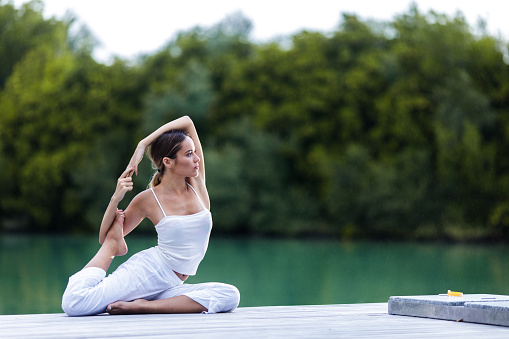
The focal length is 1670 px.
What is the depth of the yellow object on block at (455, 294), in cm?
962.5
